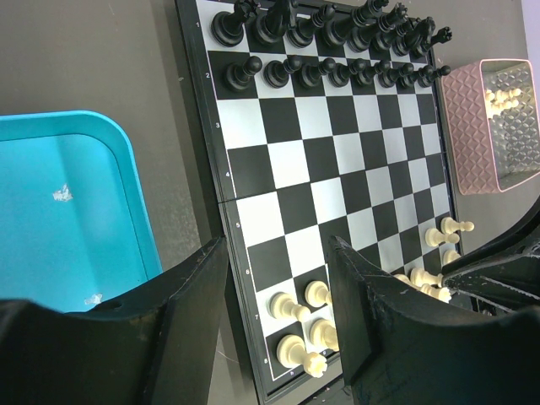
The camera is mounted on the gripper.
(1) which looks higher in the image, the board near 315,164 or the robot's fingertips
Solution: The board near 315,164
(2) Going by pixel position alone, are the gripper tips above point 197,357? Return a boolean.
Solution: True
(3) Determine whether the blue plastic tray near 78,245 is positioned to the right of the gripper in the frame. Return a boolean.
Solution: False
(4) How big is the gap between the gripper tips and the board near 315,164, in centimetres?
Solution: 15
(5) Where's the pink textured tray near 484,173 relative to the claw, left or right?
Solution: right
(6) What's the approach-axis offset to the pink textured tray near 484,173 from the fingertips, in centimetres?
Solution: 22
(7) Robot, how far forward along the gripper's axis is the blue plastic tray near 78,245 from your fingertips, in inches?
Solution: 1
